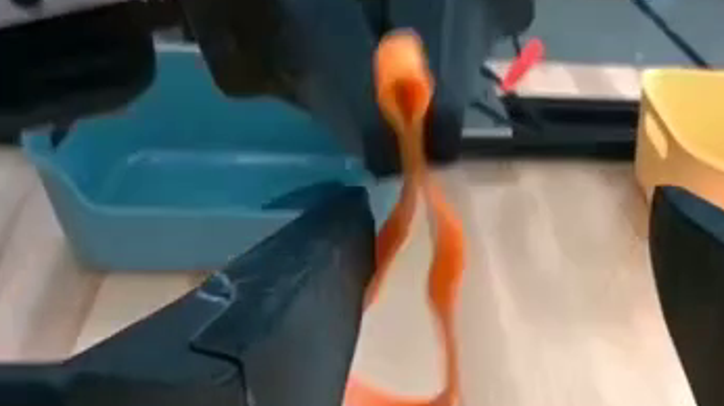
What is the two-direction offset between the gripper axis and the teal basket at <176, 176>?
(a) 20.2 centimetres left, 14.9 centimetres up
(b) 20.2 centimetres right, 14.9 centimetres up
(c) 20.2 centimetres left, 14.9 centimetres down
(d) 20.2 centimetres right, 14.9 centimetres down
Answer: c
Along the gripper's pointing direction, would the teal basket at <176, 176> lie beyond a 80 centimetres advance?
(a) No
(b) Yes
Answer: a
